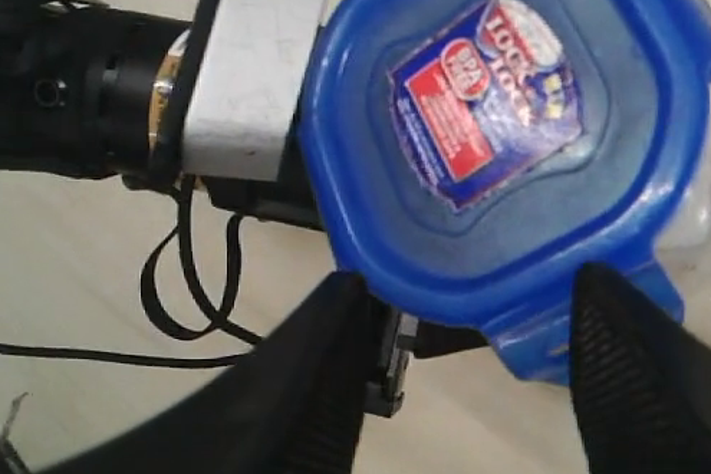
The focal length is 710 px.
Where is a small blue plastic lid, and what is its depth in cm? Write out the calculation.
Position in the image: (510, 111)
Edges: (303, 88), (694, 170)
Apparent size = √((694 - 303)² + (170 - 88)²) = 400 px
True size ≈ 7.9 cm
Depth = focal length · true size / apparent size = 710 · 7.9 / 400 = 14.0 cm
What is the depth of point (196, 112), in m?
0.155
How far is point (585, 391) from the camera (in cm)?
10.9
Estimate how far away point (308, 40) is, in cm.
16.2
